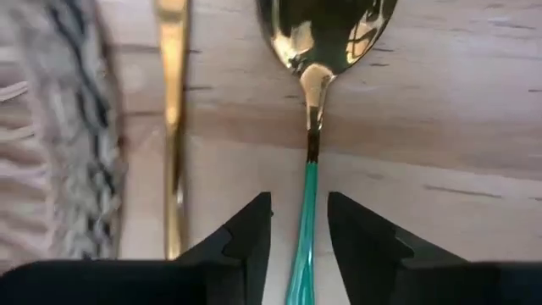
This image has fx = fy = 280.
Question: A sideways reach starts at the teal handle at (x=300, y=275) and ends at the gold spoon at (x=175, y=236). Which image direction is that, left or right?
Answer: left

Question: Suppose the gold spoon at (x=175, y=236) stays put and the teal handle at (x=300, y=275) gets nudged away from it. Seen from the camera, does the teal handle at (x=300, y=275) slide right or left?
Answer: right

